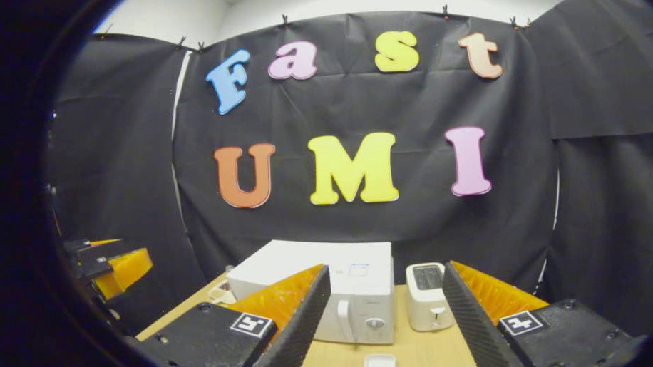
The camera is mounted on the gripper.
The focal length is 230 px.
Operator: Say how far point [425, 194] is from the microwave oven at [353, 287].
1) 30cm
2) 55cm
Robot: 2
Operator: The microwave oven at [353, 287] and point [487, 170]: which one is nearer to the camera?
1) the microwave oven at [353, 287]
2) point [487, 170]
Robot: 1
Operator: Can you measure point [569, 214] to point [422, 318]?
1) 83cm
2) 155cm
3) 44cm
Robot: 1
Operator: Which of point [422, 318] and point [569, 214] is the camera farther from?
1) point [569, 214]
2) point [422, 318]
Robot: 1
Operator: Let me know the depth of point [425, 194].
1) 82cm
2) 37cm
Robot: 1
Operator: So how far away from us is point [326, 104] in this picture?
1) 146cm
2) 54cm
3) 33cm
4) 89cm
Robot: 4
